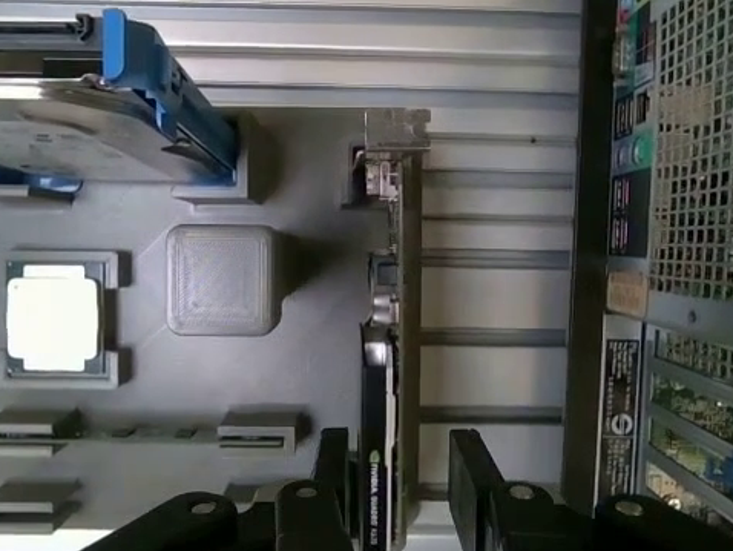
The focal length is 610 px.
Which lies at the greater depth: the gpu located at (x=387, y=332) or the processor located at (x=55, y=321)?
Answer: the processor
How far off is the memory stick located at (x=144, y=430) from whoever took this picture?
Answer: 0.295 m
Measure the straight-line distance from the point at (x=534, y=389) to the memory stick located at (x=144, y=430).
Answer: 0.194 m
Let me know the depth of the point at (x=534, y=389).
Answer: 0.306 m
